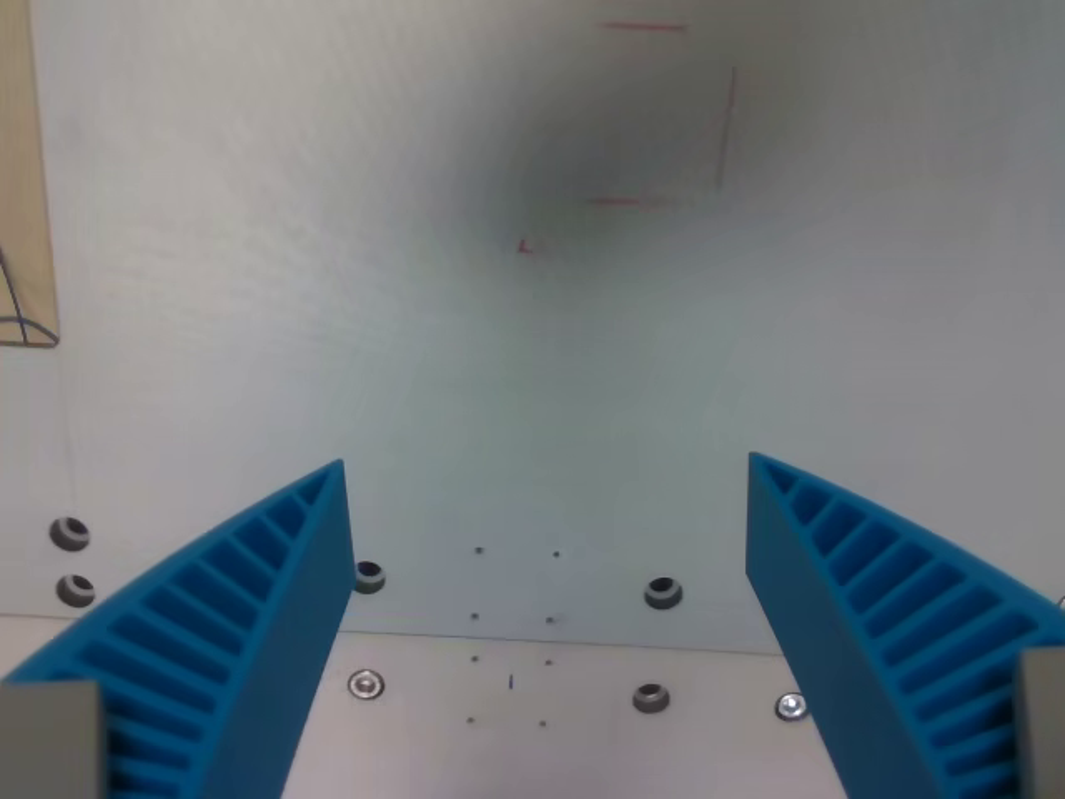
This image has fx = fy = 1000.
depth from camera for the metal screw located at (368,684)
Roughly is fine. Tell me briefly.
Roughly 51 centimetres from the viewpoint.
